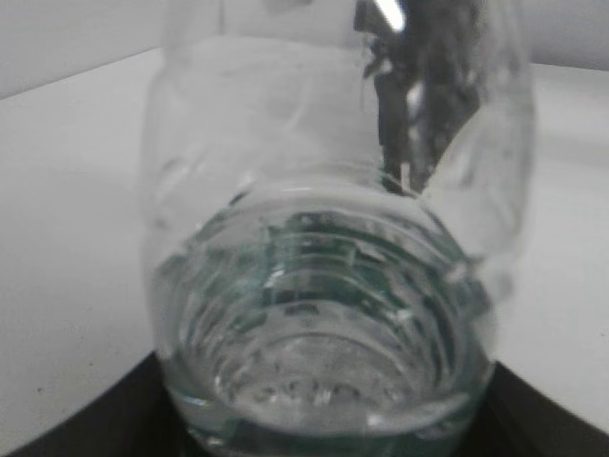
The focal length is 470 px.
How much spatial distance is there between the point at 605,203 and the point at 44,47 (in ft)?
1.569

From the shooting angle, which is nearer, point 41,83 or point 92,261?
point 92,261

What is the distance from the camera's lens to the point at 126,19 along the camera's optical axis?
1.762ft

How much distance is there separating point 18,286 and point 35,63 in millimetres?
317

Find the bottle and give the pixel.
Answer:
[333,285]

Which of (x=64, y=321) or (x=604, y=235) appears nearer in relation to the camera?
(x=64, y=321)

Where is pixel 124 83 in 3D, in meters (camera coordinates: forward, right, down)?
(0.458, -0.175, -0.126)

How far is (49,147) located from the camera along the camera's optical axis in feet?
1.074

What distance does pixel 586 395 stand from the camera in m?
0.163

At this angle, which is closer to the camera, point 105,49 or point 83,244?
point 83,244

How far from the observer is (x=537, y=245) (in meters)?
0.242

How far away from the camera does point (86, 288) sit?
0.664ft

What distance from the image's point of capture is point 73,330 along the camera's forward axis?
7.15 inches

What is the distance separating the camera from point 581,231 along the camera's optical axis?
0.832 feet

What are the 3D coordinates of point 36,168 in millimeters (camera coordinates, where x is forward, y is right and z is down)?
(298, -169, -28)

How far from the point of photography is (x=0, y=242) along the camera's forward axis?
0.229m

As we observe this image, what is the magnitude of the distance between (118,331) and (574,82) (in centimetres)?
51.4
